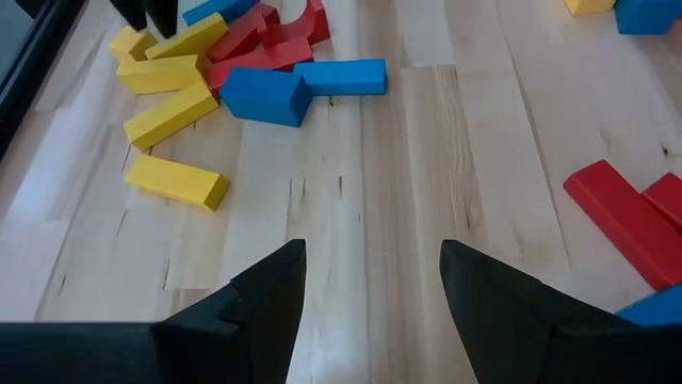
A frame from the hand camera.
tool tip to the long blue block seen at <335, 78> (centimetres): 19.8
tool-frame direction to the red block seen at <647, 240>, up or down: down
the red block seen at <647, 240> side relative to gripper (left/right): right
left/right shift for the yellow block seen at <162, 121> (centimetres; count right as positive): -15.8
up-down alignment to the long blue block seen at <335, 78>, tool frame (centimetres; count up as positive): 4.9
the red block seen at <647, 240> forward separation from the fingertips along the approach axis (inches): 2.8
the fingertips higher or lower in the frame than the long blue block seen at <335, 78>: lower
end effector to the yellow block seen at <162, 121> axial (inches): 7.3
